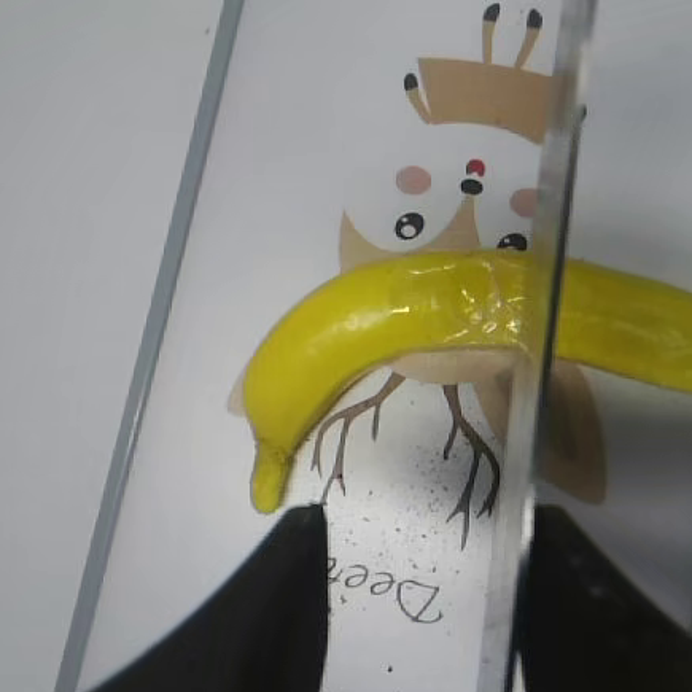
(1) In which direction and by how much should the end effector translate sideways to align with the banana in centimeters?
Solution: Right by 6.4 cm.
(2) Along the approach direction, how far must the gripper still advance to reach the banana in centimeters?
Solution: ~13.1 cm.
